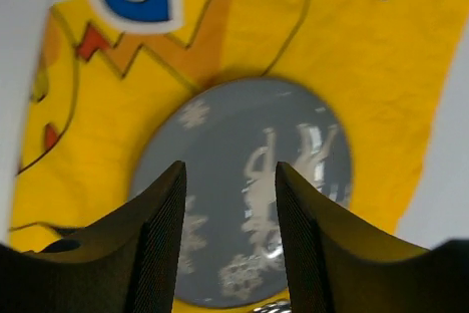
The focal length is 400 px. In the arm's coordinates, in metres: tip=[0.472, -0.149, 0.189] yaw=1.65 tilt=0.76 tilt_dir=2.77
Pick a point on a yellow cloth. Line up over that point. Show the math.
Yellow cloth: pixel (270, 11)
Going straight down, the gripper lands at: (146, 105)
Error right in the image ≈ 0.104 m
Error up in the image ≈ 0.072 m
Image right, in the arm's axes = (cos(yaw), sin(yaw)) = (cos(1.65), sin(1.65)) = (-0.079, 0.997)
Image up, in the arm's axes = (-sin(yaw), cos(yaw)) = (-0.997, -0.079)
Move = error right × image right + error up × image up = 0.104 × (-0.079, 0.997) + 0.072 × (-0.997, -0.079) = (-0.080, 0.098) m
New position = tip + move = (0.472, -0.149) + (-0.080, 0.098) = (0.392, -0.051) m
Distance to move = √((-0.080)² + 0.098²) = 0.127 m
Lined up before moving (within 0.02 m)? 0.127 ≥ 0.02, so no
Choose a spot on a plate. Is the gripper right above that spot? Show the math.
Plate: pixel (248, 124)
Going straight down, the gripper lands at: (146, 105)
Error right in the image ≈ 0.084 m
Error up in the image ≈ -0.022 m
Image right, in the arm's axes = (cos(yaw), sin(yaw)) = (cos(1.65), sin(1.65)) = (-0.079, 0.997)
Image up, in the arm's axes = (-sin(yaw), cos(yaw)) = (-0.997, -0.079)
Move = error right × image right + error up × image up = 0.084 × (-0.079, 0.997) + (-0.022) × (-0.997, -0.079) = (0.015, 0.085) m
New position = tip + move = (0.472, -0.149) + (0.015, 0.085) = (0.487, -0.064) m
Distance to move = √(0.015² + 0.085²) = 0.086 m
Lined up (within 0.02 m)? 0.086 ≥ 0.02, so no
